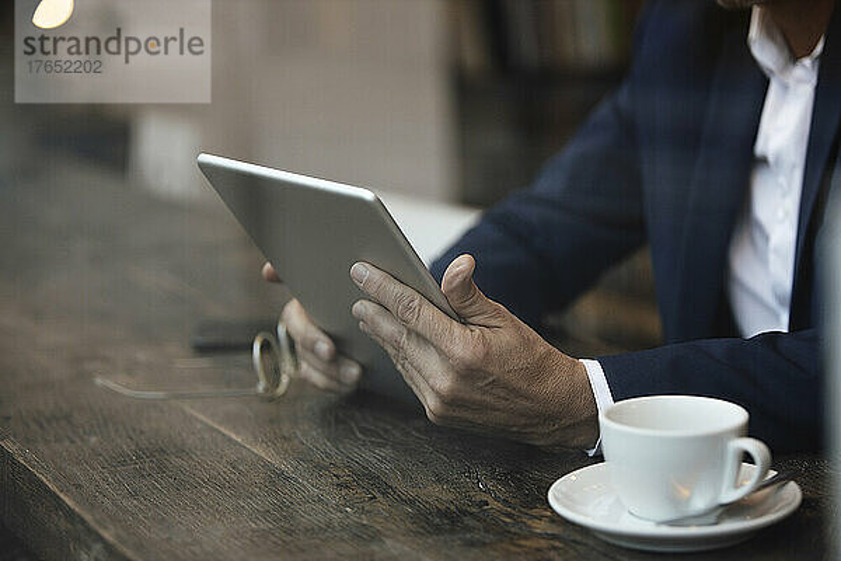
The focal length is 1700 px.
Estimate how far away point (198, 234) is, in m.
1.73
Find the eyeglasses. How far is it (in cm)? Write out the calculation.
Location: (264, 363)
Endpoints: (97, 384), (296, 359)
Span in pixels = √((296 - 97)² + (384 - 359)²) = 201 px
Real span ≈ 16.2 cm
Depth = focal length × real span / span in pixels = 1700 × 16.2 / 201 = 137.0 cm
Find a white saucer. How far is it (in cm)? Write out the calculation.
Location: (651, 536)
Endpoints: (552, 508), (794, 511)
Span in pixels = √((794 - 552)² + (511 - 508)²) = 242 px
Real span ≈ 14.2 cm
Depth = focal length × real span / span in pixels = 1700 × 14.2 / 242 = 99.8 cm
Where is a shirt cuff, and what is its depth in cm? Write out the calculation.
Location: (597, 394)
Endpoints: (596, 361), (600, 453)
Span in pixels = √((600 - 596)² + (453 - 361)²) = 92 px
Real span ≈ 6.3 cm
Depth = focal length × real span / span in pixels = 1700 × 6.3 / 92 = 116.4 cm
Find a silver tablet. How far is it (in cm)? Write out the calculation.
Location: (324, 250)
Endpoints: (209, 154), (416, 401)
Span in pixels = √((416 - 209)² + (401 - 154)²) = 322 px
Real span ≈ 22.6 cm
Depth = focal length × real span / span in pixels = 1700 × 22.6 / 322 = 119.3 cm
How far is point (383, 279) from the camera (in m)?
1.14
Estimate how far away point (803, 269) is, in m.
1.35
